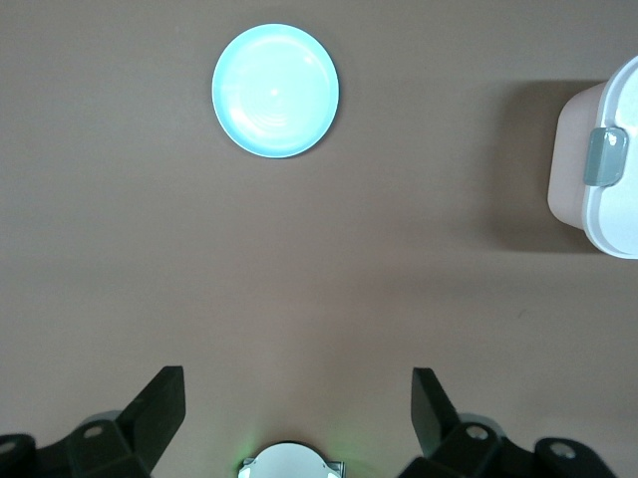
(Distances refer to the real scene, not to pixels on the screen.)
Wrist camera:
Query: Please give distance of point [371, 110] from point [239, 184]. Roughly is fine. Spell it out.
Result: Twenty-three centimetres
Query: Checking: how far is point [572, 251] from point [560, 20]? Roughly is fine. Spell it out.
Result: Thirty-four centimetres
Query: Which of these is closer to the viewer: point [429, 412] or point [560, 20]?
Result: Point [429, 412]
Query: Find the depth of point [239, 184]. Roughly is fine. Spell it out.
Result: Sixty-one centimetres
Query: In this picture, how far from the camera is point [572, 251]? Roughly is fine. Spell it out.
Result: Sixty-one centimetres
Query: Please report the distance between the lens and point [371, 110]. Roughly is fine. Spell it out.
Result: Fifty-eight centimetres
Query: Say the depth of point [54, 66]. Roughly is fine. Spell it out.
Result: Fifty-eight centimetres
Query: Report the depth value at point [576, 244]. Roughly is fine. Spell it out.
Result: Sixty-one centimetres
